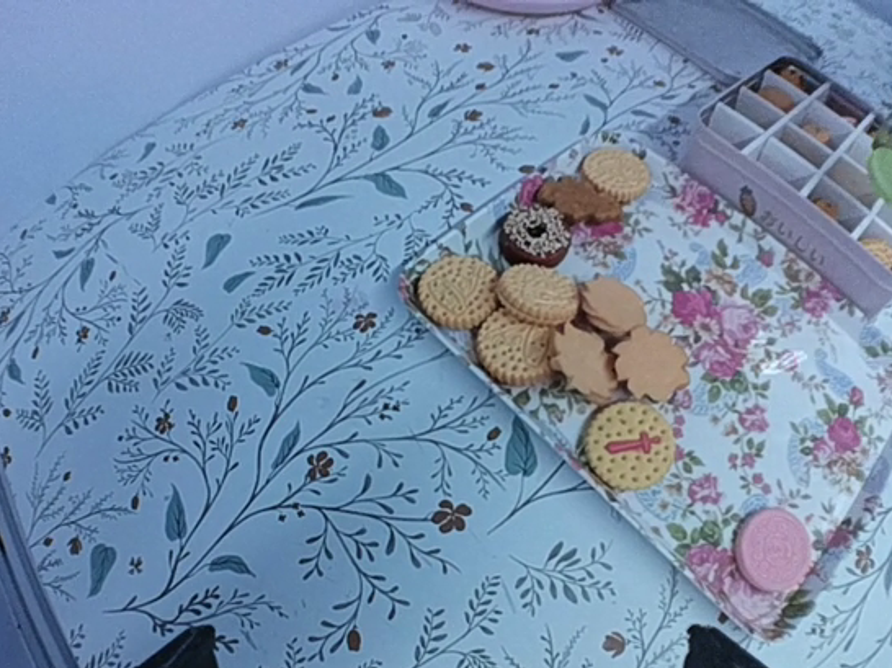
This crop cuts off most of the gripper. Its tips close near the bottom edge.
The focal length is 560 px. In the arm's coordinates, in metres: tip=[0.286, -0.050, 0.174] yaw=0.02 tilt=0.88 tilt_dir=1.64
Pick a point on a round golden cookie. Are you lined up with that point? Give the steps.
Round golden cookie: pixel (629, 441)
Where the gripper would land if it went straight down: (472, 641)
Offset right in the picture ≈ 0.082 m
Offset up in the picture ≈ 0.097 m
Picture right, in the arm's axes = (cos(yaw), sin(yaw)) = (cos(0.02), sin(0.02)) = (1.000, 0.020)
Picture up, in the arm's axes = (-sin(yaw), cos(yaw)) = (-0.020, 1.000)
Move = offset right * picture right + offset up * picture up = 0.082 * (1.000, 0.020) + 0.097 * (-0.020, 1.000) = (0.080, 0.099) m
Target = tip + move = (0.286, -0.050) + (0.080, 0.099) = (0.366, 0.049) m
Length of the move = sqrt(0.080^2 + 0.099^2) = 0.127 m
Lined up (within 0.02 m)? 0.127 >= 0.02, so no
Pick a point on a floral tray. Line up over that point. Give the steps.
Floral tray: pixel (793, 417)
Where the gripper would land if it went straight down: (472, 641)
Offset right in the picture ≈ 0.187 m
Offset up in the picture ≈ 0.109 m
Picture right, in the arm's axes = (cos(yaw), sin(yaw)) = (cos(0.02), sin(0.02)) = (1.000, 0.020)
Picture up, in the arm's axes = (-sin(yaw), cos(yaw)) = (-0.020, 1.000)
Move = offset right * picture right + offset up * picture up = 0.187 * (1.000, 0.020) + 0.109 * (-0.020, 1.000) = (0.185, 0.113) m
Target = tip + move = (0.286, -0.050) + (0.185, 0.113) = (0.471, 0.063) m
Length of the move = sqrt(0.185^2 + 0.113^2) = 0.217 m
Lined up to begin with (within 0.02 m)? 0.217 >= 0.02, so no
